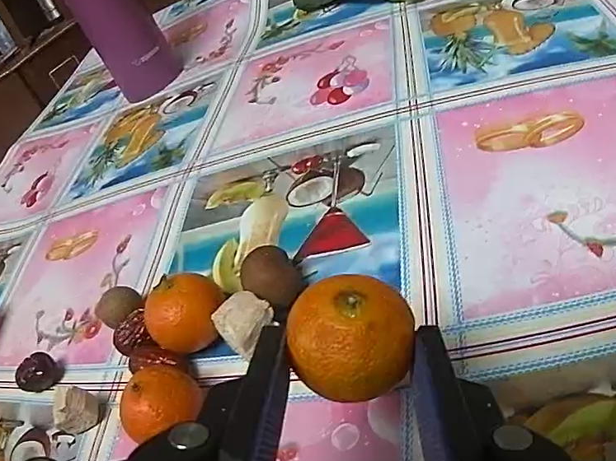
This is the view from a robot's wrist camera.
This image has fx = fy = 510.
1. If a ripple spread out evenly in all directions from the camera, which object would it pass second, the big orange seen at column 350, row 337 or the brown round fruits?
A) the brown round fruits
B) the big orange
A)
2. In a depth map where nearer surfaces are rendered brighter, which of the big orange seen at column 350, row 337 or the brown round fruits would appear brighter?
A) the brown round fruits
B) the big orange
B)
